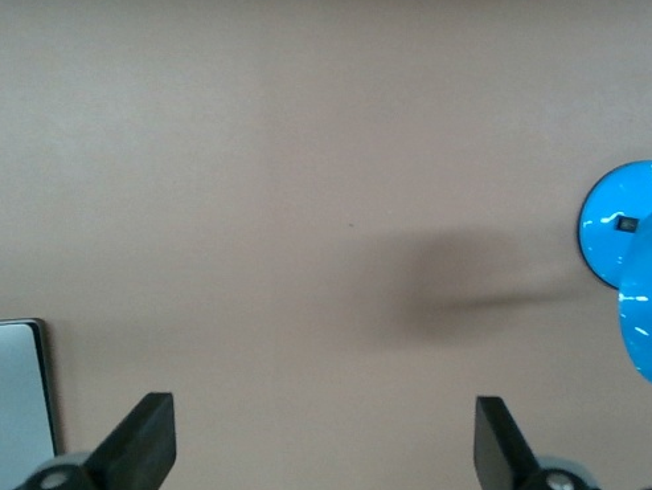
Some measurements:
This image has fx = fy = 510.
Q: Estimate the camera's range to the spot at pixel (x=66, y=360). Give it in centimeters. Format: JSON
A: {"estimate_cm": 56}
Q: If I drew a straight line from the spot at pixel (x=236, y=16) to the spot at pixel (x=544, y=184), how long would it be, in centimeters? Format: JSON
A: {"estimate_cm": 36}
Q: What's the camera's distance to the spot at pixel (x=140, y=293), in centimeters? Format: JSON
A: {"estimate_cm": 55}
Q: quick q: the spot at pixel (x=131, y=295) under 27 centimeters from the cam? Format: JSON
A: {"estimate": false}
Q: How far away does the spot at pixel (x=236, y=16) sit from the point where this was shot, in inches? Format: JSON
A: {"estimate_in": 20}
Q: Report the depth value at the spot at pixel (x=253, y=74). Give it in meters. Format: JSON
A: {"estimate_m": 0.51}
